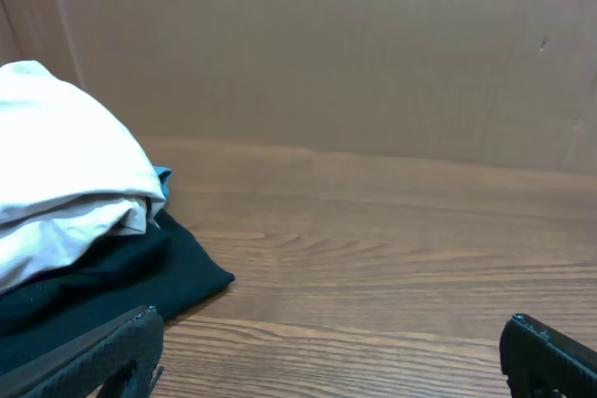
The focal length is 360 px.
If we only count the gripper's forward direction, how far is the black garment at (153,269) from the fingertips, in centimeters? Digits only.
16.6
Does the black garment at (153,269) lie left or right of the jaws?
left
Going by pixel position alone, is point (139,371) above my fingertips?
no
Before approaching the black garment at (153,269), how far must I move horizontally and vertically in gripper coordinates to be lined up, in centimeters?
left by 14.9; down by 10.7
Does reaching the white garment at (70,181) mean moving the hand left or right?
left
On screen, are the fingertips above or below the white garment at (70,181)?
below
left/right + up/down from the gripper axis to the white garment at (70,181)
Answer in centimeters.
left by 17.9; down by 2.3
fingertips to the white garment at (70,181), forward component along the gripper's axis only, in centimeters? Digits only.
15.0
